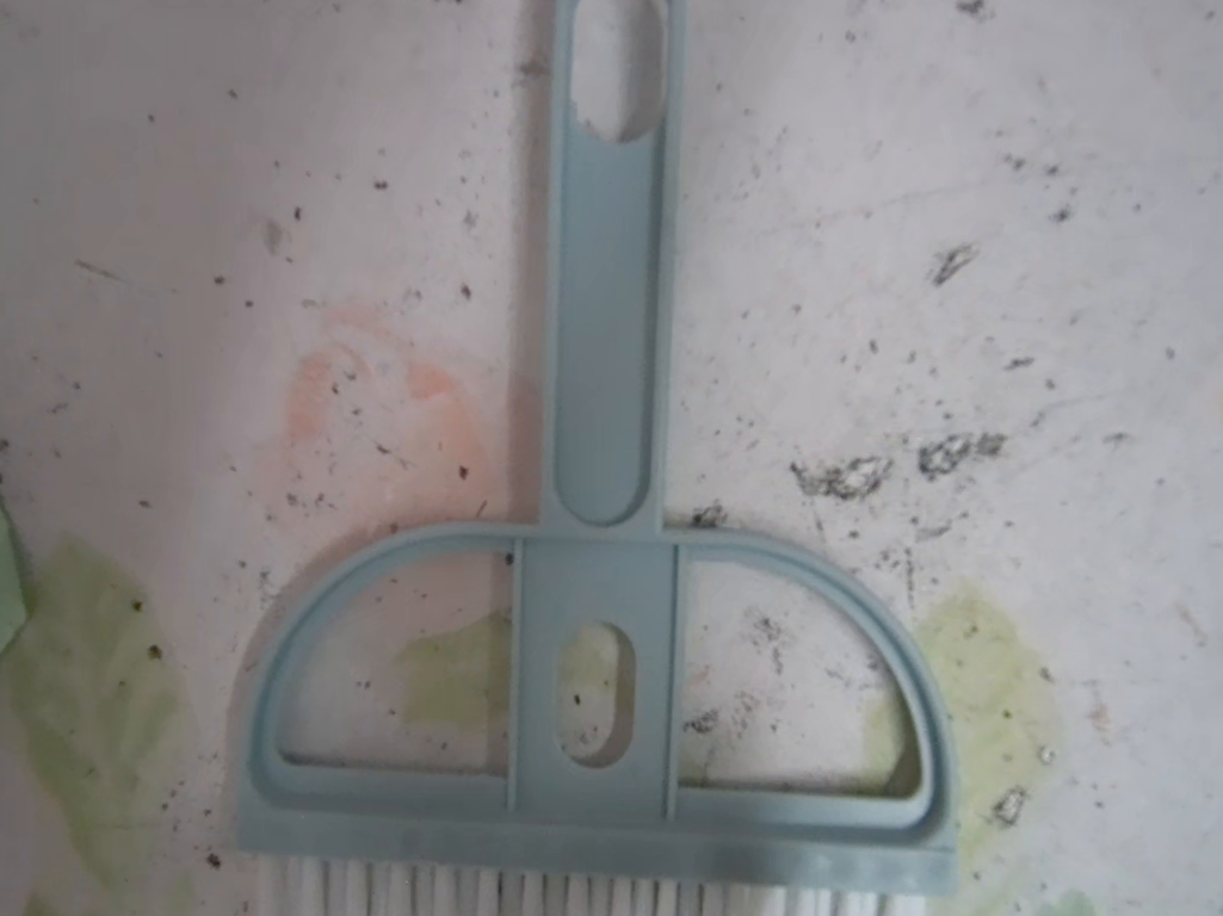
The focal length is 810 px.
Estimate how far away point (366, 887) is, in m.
0.13
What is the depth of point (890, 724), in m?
0.12
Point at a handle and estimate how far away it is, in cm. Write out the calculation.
Location: (601, 330)
Edge pixels: (547, 227), (671, 231)
Span in the image = √((671 - 547)² + (231 - 227)²) = 124 px
Physical span ≈ 1.9 cm
Depth = focal length × physical span / span in the image = 810 × 1.9 / 124 = 12.4 cm
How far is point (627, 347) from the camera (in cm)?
12.2
